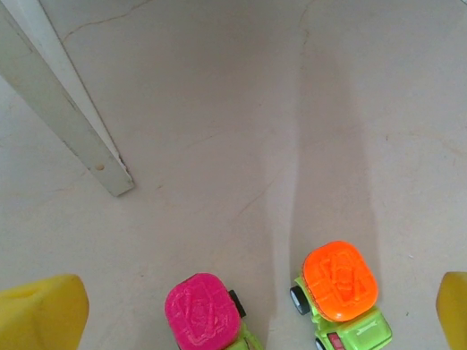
Sideways and up-down adjustment to point the claw at the pink-topped truck near 203,315?
2.1 cm left and 3.8 cm down should do it.
Which is nearer to the fingers' tips: the orange-topped truck near 340,283 or the white shelf leg near 49,98?
It would be the orange-topped truck.
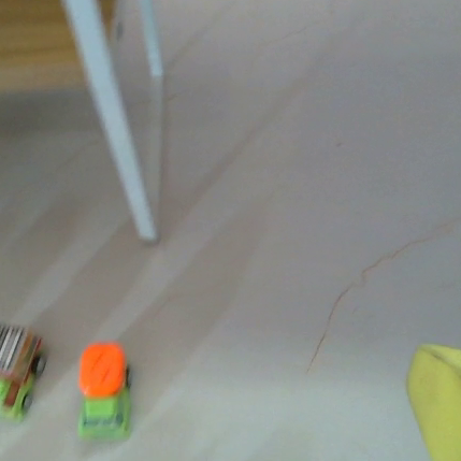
Sideways and up-down adjustment to point the claw at the grey-topped truck near 14,366?
10.7 cm left and 11.6 cm down should do it.
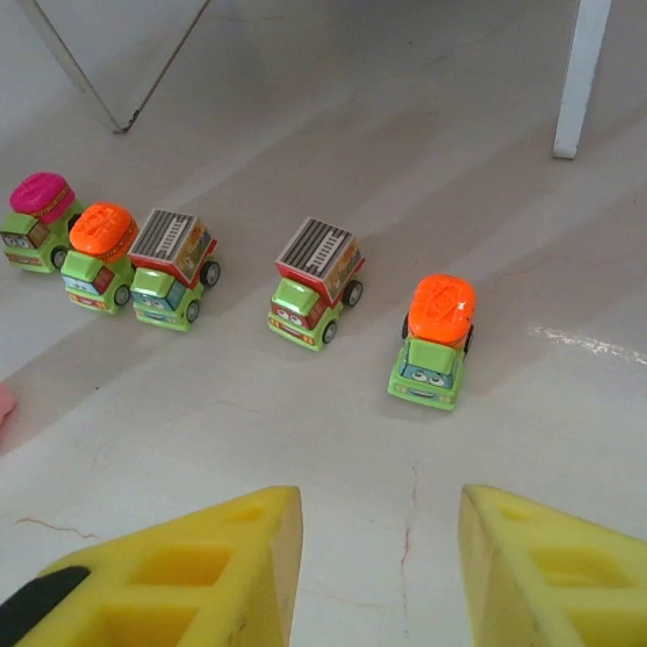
Sideways and up-down adjustment to point the claw at the white shelf leg near 581,79?
9.0 cm right and 6.3 cm up should do it.
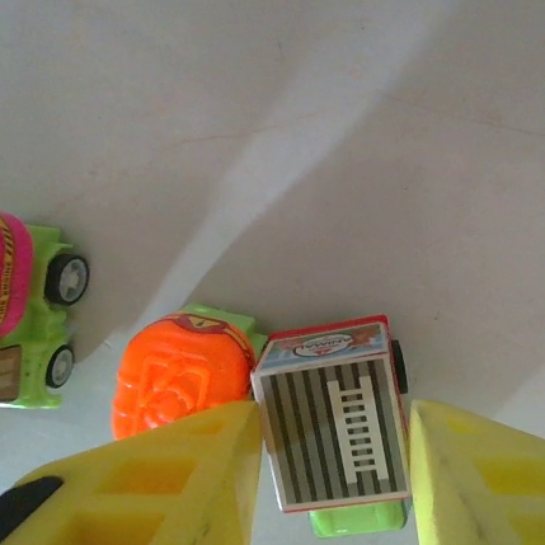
Sideways and up-down adjustment to point the claw at the grey-topped truck near 325,400?
0.2 cm left and 0.4 cm up should do it.
